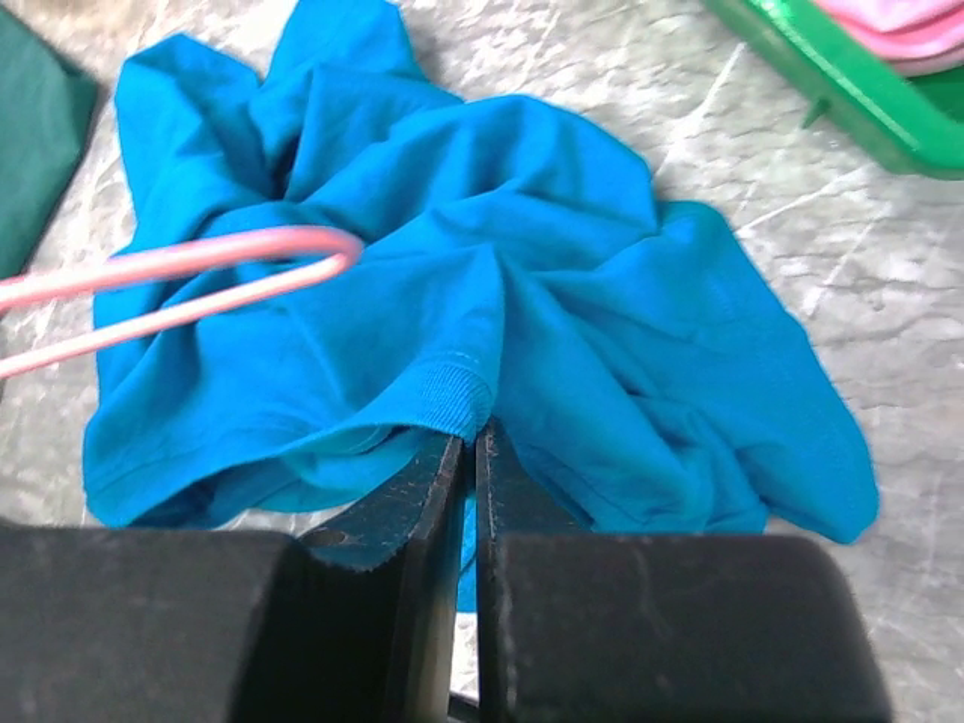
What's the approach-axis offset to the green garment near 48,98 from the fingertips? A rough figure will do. Approximately 0.24 metres
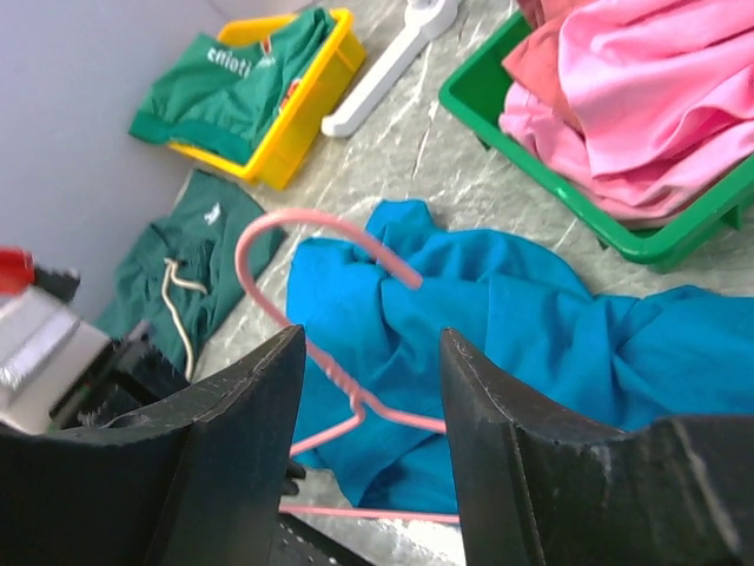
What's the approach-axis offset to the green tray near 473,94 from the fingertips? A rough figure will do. Approximately 0.31 metres
